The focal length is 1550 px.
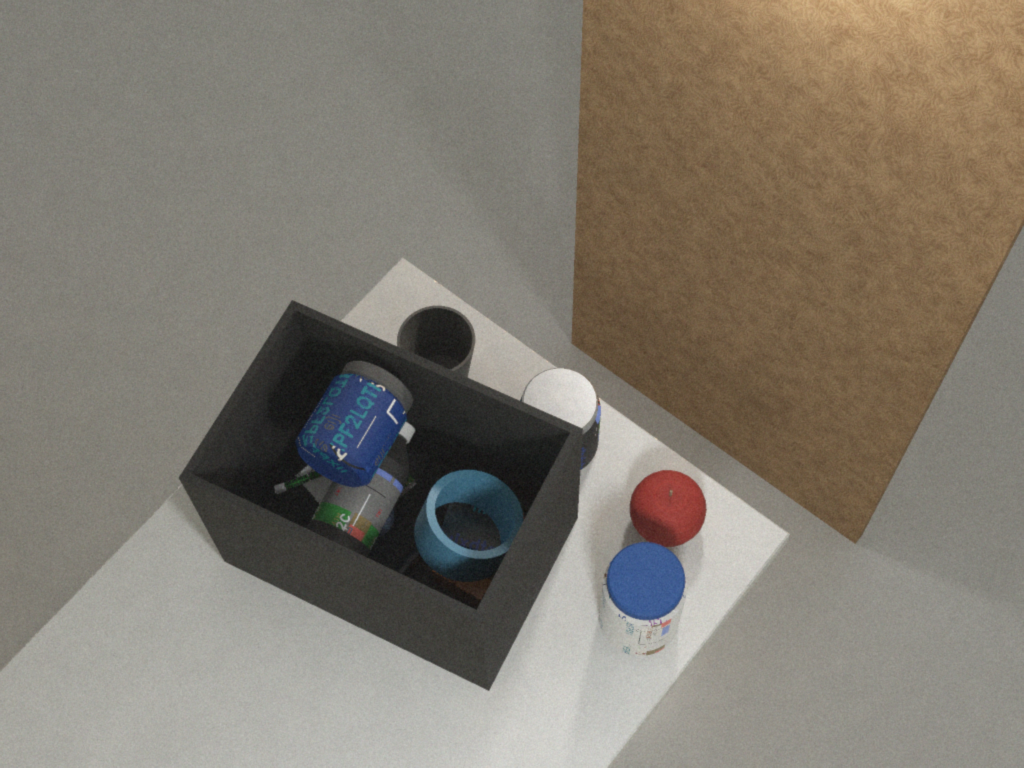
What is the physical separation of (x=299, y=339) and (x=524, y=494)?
28.0 cm

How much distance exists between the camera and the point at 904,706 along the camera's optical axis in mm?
2216

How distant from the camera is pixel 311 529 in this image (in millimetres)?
1441

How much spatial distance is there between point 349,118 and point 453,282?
0.376 metres

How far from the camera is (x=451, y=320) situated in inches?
63.33

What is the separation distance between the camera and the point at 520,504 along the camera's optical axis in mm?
1491

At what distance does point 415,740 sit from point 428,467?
0.926 ft

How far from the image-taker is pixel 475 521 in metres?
1.478

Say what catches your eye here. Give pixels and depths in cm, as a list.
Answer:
- jar [355, 424]: 138.9 cm
- cup [439, 337]: 163.8 cm

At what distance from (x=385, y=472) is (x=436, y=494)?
0.207 feet

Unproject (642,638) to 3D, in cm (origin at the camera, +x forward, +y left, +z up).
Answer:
(146.1, -12.3, -23.9)

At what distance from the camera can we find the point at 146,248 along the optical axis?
257.5cm

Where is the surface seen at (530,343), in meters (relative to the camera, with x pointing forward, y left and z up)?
(2.484, -0.030, 0.065)

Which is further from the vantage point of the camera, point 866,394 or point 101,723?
point 866,394

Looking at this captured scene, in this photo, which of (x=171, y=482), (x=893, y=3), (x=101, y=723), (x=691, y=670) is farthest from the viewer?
(x=171, y=482)

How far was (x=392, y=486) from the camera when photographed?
145.9 centimetres

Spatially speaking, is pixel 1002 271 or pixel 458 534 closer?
pixel 458 534

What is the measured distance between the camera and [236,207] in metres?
2.607
